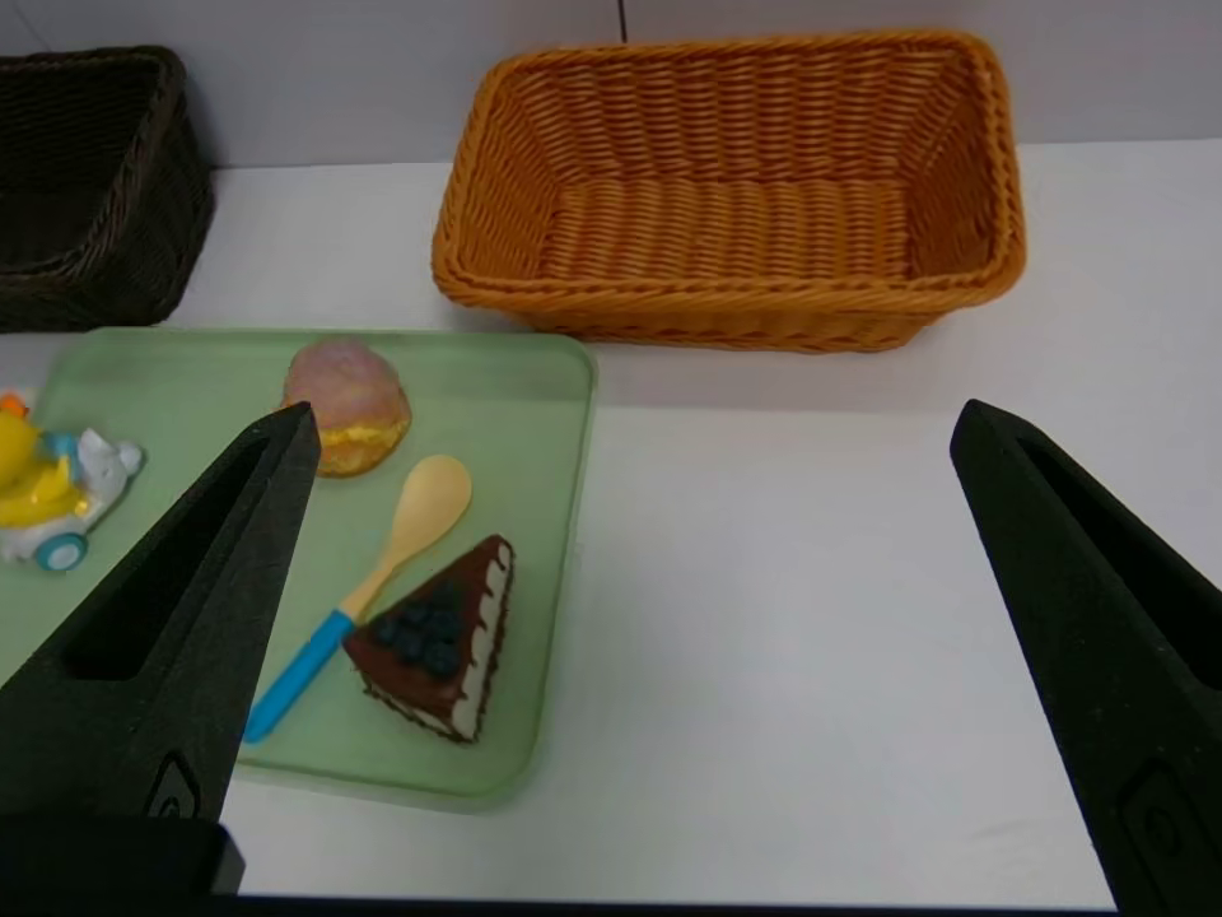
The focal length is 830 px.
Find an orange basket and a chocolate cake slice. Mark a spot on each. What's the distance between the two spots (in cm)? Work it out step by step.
Orange basket: pixel (744, 195), depth: about 51.7 cm
Chocolate cake slice: pixel (421, 651), depth: about 37.0 cm
Offset across the image: about 30.8 cm
Depth offset = 51.7 - 37.0 = 14.7 cm
Distance = sqrt(offset across the image^2 + depth offset^2) = sqrt(30.8^2 + 14.7^2) = 34.1 cm
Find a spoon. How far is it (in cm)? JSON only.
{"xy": [433, 501], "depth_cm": 45.7}
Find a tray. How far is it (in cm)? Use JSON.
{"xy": [162, 386], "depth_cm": 54.0}
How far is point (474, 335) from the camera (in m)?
0.505
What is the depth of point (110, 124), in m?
0.593
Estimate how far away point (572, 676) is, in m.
0.406
